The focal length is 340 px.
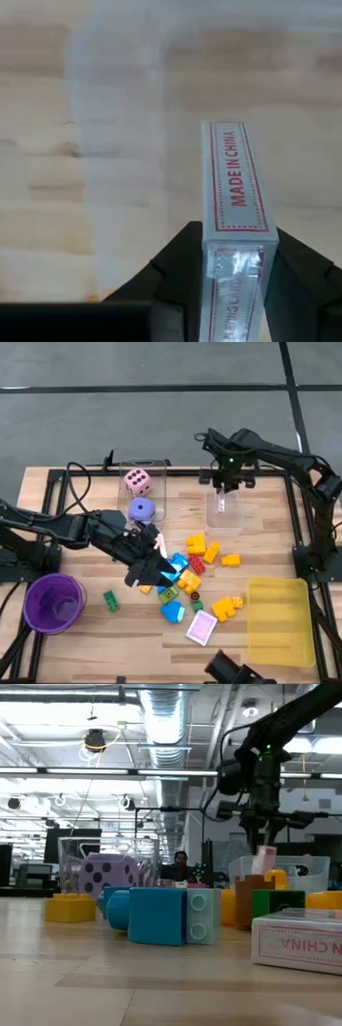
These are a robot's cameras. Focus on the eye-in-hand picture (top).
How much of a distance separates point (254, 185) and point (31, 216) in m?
0.197

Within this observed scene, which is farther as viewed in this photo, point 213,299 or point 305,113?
point 305,113

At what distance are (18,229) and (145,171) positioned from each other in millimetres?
113

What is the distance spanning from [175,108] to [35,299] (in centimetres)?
20.2

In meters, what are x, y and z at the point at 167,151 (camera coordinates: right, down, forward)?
(-0.001, -0.012, 0.206)

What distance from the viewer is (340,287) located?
2.43 inches

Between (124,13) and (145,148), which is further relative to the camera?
(145,148)

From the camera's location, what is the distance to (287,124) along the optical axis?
0.184 meters

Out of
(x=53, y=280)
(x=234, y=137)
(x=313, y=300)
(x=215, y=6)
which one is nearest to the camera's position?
(x=313, y=300)

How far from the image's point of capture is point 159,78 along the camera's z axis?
0.189 metres

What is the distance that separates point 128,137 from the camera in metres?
0.208

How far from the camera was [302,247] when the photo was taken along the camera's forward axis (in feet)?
0.269

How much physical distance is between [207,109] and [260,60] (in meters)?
0.038

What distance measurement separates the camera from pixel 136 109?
0.199 meters

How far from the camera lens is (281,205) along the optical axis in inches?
8.06

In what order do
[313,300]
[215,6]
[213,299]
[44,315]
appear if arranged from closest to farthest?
[44,315], [313,300], [213,299], [215,6]

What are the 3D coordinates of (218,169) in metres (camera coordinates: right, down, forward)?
(0.015, -0.001, 0.105)

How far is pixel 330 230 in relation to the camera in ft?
0.673

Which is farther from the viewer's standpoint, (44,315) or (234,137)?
(234,137)

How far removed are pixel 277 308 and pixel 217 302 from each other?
16 mm

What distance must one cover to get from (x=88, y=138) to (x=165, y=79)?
0.202ft

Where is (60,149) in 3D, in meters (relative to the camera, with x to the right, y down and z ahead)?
(-0.069, -0.014, 0.221)

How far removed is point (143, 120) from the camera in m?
0.201
